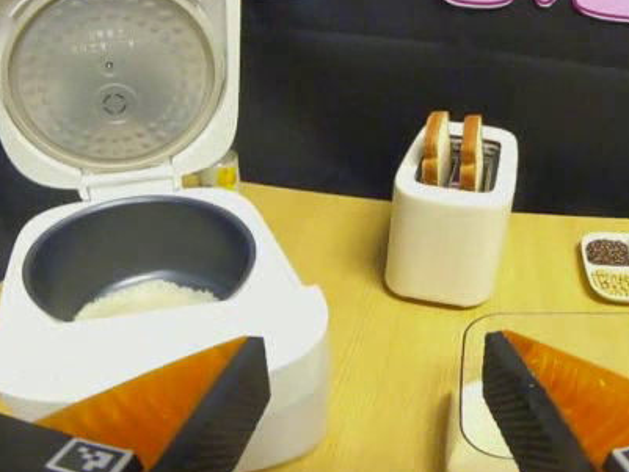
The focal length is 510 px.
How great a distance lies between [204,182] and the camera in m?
0.535

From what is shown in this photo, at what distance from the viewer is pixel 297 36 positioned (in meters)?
0.671

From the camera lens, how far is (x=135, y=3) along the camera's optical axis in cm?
34.8

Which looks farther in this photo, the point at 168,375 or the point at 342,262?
the point at 342,262

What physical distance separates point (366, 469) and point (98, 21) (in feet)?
1.511

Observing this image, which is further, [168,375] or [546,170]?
[546,170]

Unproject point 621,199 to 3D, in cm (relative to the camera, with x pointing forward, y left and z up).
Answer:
(68.2, -47.8, 3.9)

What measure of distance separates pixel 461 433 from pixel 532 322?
0.189m

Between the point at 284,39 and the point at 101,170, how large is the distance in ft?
1.239

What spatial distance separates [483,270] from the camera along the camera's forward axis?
0.494 metres

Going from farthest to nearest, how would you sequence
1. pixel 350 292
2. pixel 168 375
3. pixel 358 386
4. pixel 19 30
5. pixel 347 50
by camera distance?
pixel 347 50
pixel 350 292
pixel 358 386
pixel 19 30
pixel 168 375

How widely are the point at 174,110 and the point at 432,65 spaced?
0.393 m

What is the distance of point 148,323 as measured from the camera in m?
0.269

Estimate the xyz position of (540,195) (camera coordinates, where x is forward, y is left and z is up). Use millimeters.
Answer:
(711, -343, 58)

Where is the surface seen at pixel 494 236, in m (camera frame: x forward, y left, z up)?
(0.469, -0.174, -0.005)

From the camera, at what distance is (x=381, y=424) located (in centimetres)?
40.6

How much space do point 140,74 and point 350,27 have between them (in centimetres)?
36.7

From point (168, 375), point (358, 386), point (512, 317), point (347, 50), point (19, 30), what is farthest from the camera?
point (347, 50)

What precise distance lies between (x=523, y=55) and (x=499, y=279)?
351 millimetres

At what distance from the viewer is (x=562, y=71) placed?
601mm

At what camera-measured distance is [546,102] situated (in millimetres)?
632

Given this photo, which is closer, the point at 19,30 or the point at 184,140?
the point at 19,30

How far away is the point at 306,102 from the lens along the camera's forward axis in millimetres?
725
